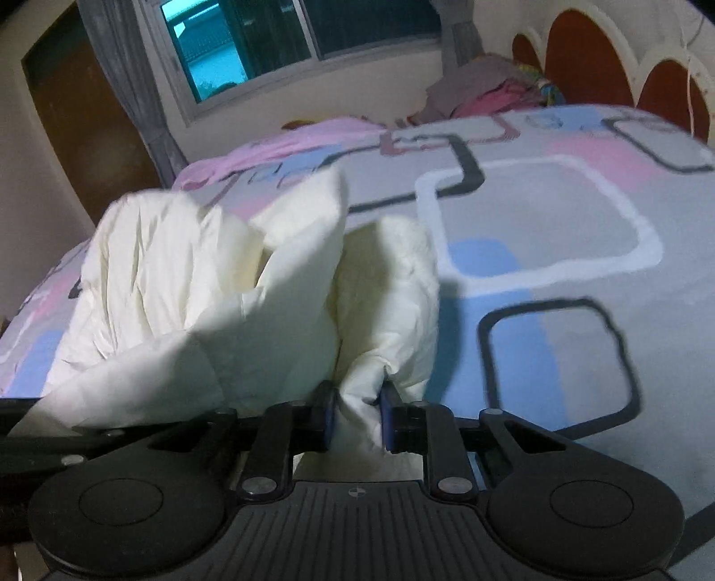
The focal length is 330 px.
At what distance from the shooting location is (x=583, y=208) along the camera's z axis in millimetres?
289

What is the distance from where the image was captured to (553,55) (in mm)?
989

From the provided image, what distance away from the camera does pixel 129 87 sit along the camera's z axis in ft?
4.318

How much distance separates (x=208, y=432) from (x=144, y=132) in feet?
7.439

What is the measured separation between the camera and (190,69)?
1507 millimetres

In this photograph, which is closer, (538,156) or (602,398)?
(602,398)

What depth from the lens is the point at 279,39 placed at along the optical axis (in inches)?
56.70

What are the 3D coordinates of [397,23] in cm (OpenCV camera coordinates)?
(23.1, -162.6, 137.9)

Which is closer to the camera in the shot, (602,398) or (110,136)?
(602,398)

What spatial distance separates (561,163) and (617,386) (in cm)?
34.3

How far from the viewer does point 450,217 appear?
1.096 ft

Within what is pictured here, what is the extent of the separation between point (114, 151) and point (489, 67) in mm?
2387

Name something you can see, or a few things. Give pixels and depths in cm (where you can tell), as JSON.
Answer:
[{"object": "white puffy jacket", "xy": [215, 291]}, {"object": "bed", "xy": [559, 277], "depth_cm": 23.6}]

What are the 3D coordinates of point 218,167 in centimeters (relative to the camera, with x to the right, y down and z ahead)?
(-39.4, -40.1, 83.5)

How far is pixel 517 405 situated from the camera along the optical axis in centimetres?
17.8

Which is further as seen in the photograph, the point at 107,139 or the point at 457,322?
the point at 107,139

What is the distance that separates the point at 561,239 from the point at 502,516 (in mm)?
292

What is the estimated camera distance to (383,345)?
129mm
